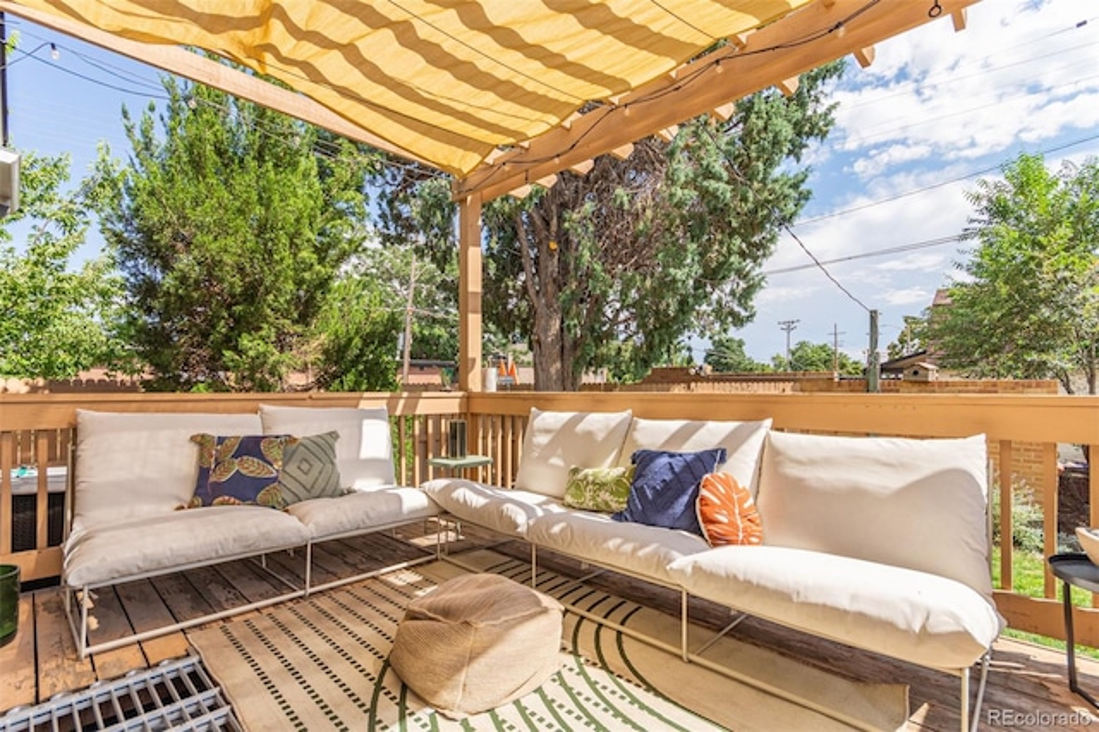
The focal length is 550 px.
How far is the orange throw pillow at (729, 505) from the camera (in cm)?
233.6
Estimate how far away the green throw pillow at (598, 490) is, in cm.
290.0
